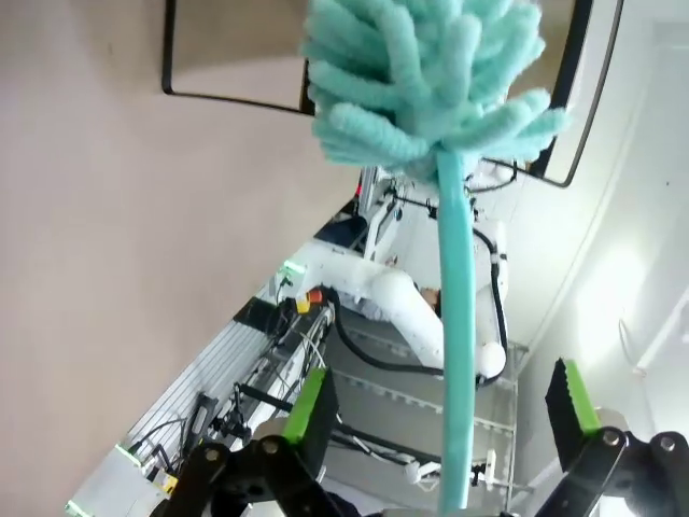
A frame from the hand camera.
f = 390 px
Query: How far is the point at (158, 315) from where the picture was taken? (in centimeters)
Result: It's roughly 43.3 cm from the lens.
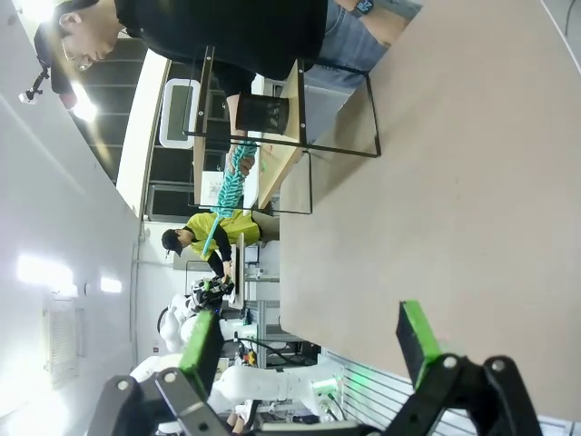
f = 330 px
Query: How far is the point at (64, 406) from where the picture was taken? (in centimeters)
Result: It's roughly 221.4 cm from the lens.
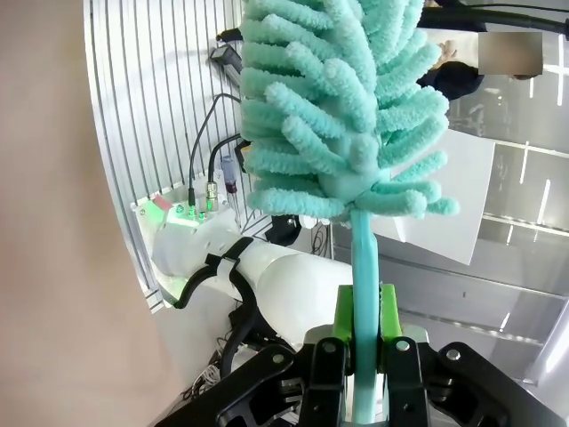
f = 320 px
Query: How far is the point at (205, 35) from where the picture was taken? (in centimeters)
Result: It's roughly 59.8 cm from the lens.
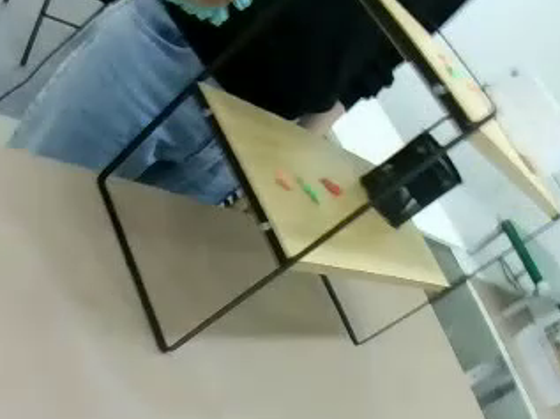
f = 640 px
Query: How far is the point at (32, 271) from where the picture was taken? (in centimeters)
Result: It's roughly 50.5 cm from the lens.
